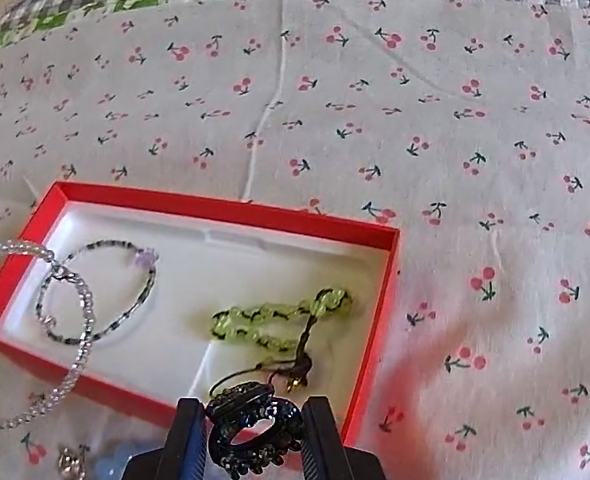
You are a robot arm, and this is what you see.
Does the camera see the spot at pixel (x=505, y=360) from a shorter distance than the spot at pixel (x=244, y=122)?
Yes
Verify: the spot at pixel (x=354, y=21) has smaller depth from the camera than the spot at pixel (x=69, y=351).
No
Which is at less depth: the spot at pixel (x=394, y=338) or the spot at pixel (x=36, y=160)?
The spot at pixel (x=394, y=338)
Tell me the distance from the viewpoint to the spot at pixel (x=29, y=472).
Approximately 20.1 centimetres
